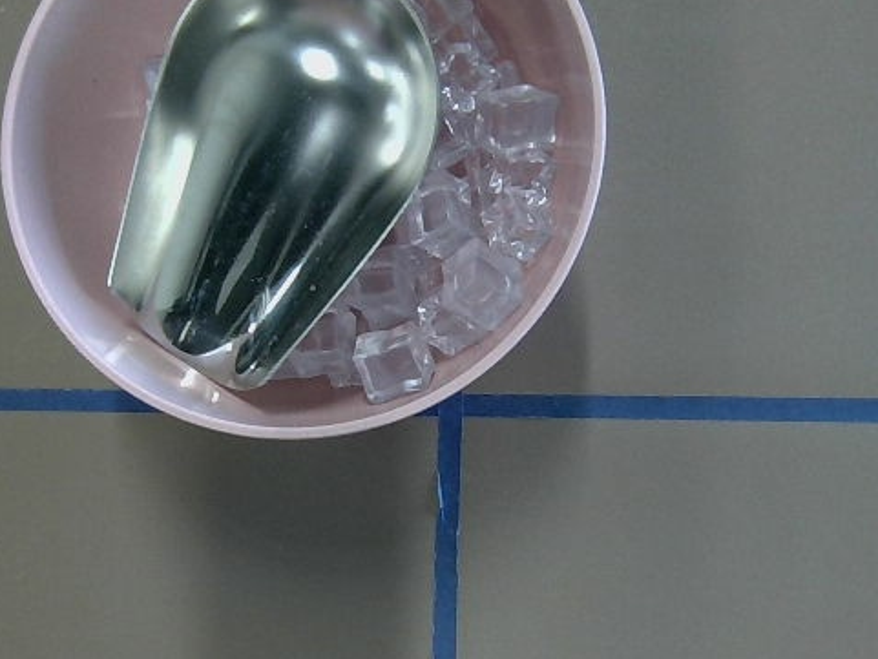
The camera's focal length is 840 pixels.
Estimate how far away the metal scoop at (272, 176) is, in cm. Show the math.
Physical size ~ 9.4 cm
Endpoints: (142, 139), (398, 213)
Apparent size = sqrt((398 - 142)**2 + (213 - 139)**2) = 266 px
Distance = focal length * physical size / apparent size = 840 * 9.4 / 266 = 29.7 cm
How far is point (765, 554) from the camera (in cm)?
34.5
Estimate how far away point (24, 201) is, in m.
0.284
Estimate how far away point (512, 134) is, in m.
0.312
